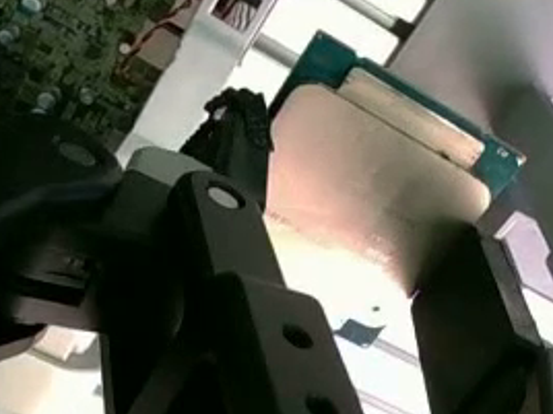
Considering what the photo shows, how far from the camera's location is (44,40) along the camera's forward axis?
37.5cm

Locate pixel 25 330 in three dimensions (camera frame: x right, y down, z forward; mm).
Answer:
(-33, 16, 107)

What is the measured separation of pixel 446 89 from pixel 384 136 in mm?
255

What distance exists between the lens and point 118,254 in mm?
111

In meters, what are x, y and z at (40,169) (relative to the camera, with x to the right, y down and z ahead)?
(-0.030, -0.005, 0.104)

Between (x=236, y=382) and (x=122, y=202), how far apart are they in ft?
0.132

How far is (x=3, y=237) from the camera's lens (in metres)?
0.096

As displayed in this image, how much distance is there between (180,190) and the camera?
0.116 meters

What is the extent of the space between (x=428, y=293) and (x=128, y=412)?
72 millimetres

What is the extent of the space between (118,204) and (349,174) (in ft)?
0.172

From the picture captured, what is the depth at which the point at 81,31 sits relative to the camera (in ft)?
1.221

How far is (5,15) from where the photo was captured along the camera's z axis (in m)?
0.369

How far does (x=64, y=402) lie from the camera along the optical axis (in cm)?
28.2

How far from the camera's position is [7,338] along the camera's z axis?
0.346 ft

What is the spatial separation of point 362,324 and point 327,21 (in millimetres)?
244

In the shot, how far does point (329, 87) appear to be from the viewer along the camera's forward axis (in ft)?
0.482

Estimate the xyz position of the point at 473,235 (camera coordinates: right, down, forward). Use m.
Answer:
(0.036, 0.005, 0.150)
